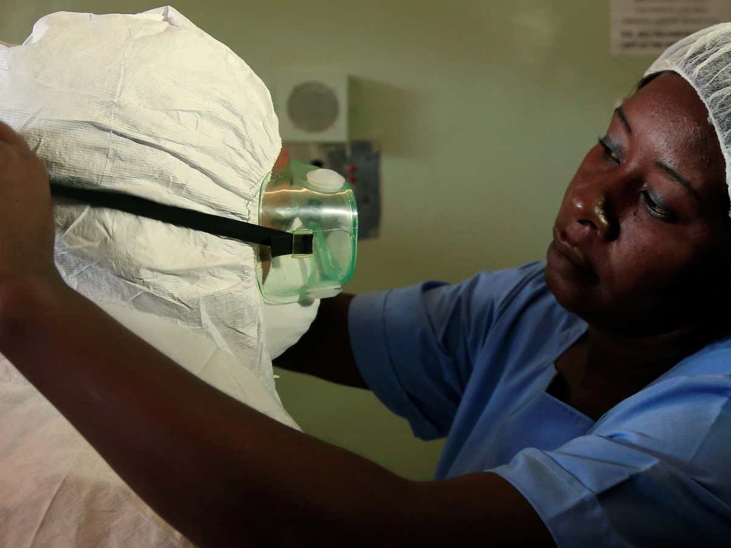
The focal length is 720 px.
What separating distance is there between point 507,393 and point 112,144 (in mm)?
584

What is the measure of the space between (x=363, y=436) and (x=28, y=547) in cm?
104

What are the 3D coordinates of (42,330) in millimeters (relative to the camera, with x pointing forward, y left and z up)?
(449, 202, -35)

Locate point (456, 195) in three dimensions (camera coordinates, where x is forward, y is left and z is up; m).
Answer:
(1.51, -0.19, 0.17)

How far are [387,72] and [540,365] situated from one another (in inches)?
29.4

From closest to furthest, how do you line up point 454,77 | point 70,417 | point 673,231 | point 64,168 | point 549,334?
1. point 70,417
2. point 64,168
3. point 673,231
4. point 549,334
5. point 454,77

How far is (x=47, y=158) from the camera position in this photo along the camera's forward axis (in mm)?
550

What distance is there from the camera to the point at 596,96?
150cm

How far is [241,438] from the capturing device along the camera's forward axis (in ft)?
1.57

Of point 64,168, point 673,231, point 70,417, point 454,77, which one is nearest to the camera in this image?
point 70,417

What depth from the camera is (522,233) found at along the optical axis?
1.55m

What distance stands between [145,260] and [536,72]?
1.11 metres

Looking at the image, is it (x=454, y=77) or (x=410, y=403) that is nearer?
(x=410, y=403)

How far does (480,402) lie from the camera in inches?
38.3

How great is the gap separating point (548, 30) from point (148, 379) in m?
1.26

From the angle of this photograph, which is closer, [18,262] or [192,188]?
[18,262]

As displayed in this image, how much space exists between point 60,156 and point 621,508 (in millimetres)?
523

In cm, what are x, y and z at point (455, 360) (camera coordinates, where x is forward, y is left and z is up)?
(103, -13, -12)

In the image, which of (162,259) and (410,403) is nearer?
(162,259)

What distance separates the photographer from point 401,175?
1484mm

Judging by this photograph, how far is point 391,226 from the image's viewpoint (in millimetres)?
1508

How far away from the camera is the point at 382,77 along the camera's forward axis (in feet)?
4.72

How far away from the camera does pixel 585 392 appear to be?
0.88 metres
